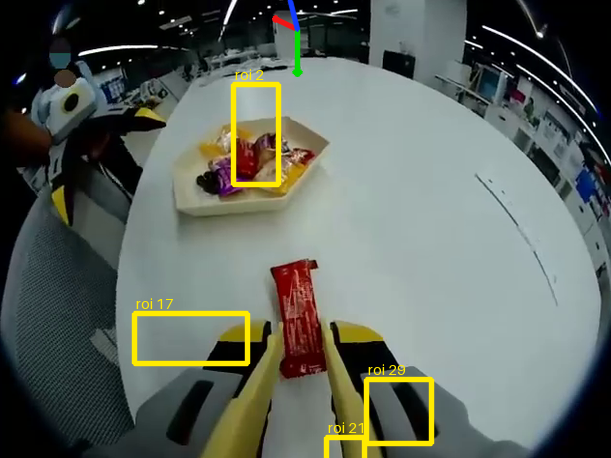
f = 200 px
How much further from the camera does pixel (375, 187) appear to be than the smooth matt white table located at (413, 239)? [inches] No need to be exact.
approx. 2 inches
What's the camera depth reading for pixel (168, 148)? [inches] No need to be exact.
approx. 14 inches
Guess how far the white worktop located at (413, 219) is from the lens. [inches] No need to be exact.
approx. 8 inches
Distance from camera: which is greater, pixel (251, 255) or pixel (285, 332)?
pixel (251, 255)
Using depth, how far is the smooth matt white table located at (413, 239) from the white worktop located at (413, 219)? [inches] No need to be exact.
approx. 1 inch
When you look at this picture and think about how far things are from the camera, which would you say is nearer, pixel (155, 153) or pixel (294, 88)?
pixel (155, 153)
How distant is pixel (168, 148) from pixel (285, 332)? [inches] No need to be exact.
approx. 17 inches
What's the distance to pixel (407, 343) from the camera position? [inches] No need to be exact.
approx. 5 inches
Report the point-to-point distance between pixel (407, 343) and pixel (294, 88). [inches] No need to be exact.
approx. 27 inches
